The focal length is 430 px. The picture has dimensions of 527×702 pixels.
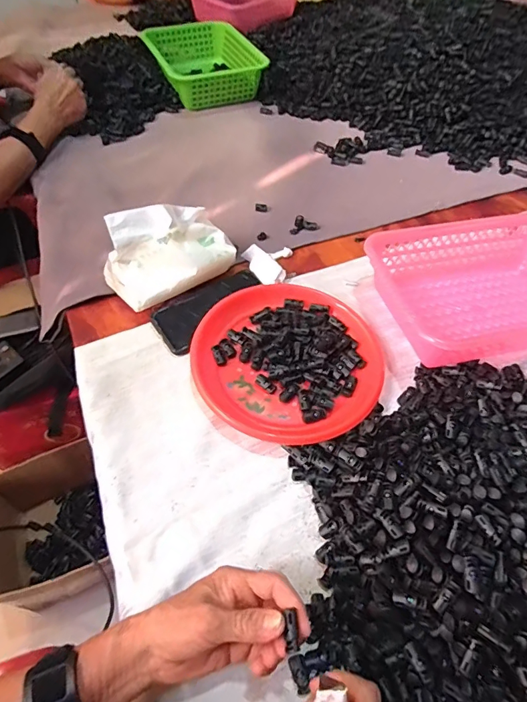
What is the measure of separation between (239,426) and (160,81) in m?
0.80

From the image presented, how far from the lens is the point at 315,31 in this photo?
42.15 inches

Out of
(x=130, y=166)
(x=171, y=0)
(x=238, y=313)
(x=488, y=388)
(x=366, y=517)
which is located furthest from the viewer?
(x=171, y=0)

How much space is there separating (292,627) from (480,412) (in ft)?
1.01

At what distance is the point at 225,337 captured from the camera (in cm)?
54.7

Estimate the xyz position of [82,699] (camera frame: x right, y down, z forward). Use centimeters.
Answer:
(-12.6, 24.3, 30.2)

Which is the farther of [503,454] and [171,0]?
[171,0]

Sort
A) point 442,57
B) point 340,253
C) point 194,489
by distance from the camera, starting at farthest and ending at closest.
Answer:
point 442,57, point 340,253, point 194,489

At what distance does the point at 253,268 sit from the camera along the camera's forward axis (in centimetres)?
62.0

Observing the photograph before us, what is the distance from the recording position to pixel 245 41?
104.9 centimetres

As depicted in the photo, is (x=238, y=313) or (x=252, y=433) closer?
(x=252, y=433)

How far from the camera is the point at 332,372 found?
52.3 cm

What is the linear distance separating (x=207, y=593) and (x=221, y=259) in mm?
416

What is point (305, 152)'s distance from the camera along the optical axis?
822mm

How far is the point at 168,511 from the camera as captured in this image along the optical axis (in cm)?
43.5

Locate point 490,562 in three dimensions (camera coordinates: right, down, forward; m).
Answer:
(0.185, 0.173, 0.354)

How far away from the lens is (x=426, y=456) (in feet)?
1.43

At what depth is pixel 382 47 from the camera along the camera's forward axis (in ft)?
3.03

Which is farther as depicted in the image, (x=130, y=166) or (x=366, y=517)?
(x=130, y=166)

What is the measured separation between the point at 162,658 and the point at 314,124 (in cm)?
91.2

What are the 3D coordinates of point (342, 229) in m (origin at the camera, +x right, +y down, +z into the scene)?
(0.128, -0.197, 0.703)

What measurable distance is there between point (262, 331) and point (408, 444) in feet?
0.74

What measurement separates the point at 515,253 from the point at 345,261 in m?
0.25
